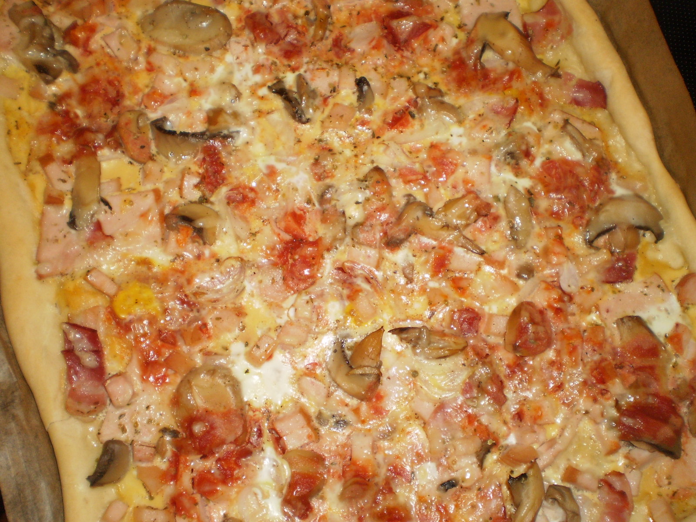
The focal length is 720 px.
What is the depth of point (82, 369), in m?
0.361
